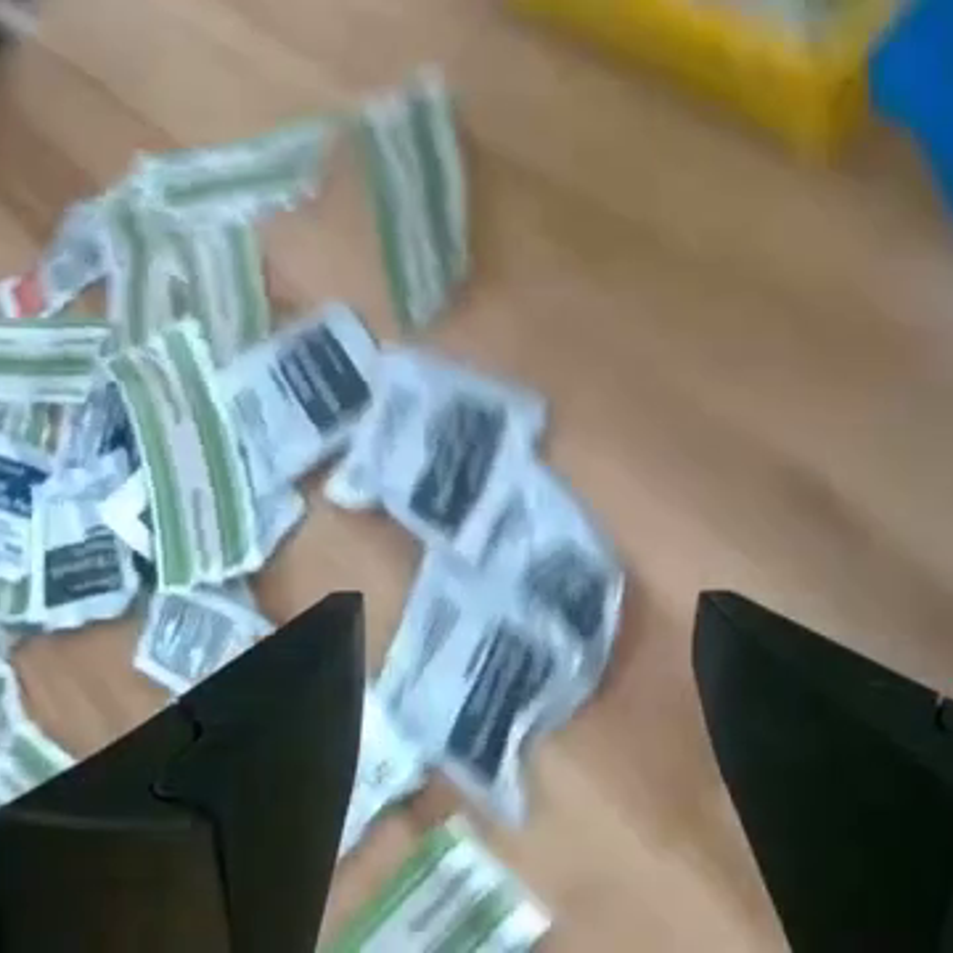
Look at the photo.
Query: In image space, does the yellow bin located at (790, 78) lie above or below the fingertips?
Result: Above.
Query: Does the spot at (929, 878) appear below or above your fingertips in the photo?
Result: Below.
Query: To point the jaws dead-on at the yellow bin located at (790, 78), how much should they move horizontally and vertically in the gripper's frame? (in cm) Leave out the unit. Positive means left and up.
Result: [-5, 7]
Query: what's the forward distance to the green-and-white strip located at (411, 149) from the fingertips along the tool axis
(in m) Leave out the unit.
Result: 0.19
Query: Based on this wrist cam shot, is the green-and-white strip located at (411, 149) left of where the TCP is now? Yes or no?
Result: Yes.
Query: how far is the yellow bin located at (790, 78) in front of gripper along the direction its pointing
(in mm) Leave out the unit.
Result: 90
